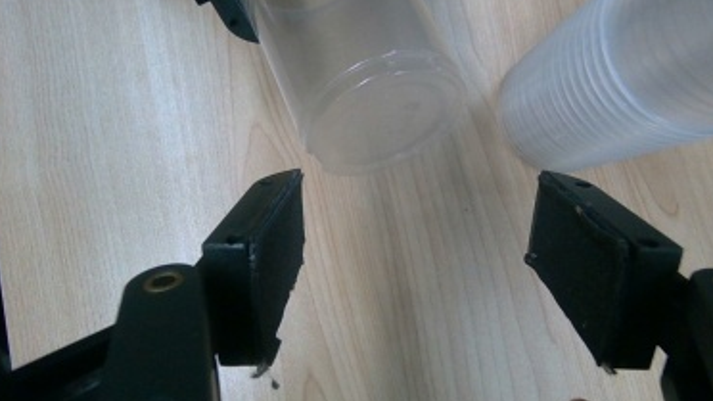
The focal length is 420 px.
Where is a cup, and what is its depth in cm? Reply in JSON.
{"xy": [365, 70], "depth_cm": 10.3}
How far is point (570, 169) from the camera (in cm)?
22.1
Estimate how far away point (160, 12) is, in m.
0.215
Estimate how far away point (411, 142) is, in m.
0.135
